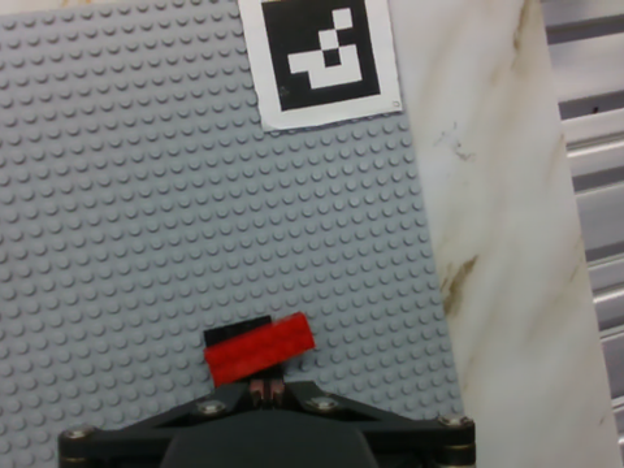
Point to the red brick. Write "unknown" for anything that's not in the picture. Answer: (x=260, y=350)
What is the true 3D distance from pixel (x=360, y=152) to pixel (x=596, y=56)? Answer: About 14.5 cm.
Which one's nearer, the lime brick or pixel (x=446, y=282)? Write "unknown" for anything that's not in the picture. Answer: unknown
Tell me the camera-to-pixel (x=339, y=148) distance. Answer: About 28.5 cm.
